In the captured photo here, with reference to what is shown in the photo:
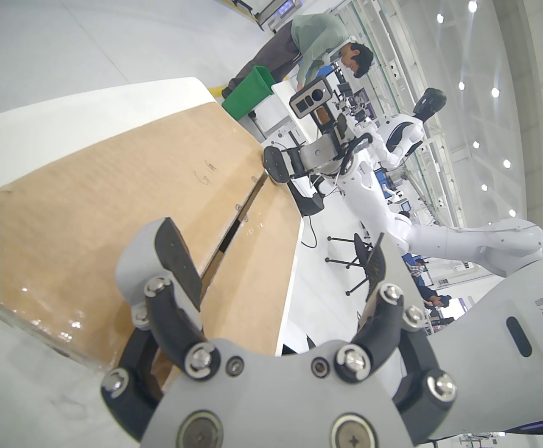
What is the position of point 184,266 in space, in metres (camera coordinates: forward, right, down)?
(0.099, -0.046, 0.021)

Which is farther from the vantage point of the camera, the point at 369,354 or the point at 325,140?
the point at 325,140

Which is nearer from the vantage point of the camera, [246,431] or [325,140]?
[246,431]

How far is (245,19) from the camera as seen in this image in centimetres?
354.0

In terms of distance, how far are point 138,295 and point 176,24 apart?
8.864ft

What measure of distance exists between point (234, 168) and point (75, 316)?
210mm

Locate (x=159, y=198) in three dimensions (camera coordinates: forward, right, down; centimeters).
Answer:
(16.7, -9.9, -2.1)

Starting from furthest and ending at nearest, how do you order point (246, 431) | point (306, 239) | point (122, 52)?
point (306, 239), point (122, 52), point (246, 431)

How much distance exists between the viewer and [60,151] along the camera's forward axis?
12.1 cm

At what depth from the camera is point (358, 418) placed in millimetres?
46

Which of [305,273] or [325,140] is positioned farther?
[305,273]

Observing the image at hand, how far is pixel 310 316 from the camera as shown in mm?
1882

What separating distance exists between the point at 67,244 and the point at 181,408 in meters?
0.119

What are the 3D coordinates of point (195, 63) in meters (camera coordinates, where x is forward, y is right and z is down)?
(1.806, -0.765, -1.489)

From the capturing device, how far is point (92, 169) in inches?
5.27

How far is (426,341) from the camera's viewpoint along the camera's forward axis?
0.240 ft

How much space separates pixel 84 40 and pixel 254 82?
1.091 meters

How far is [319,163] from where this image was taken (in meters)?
0.310

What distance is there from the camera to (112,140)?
6.00 inches

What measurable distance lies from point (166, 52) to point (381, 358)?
223.6cm

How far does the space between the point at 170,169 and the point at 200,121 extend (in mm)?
99

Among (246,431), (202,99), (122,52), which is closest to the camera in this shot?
(246,431)

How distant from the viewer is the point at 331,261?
2.544 metres
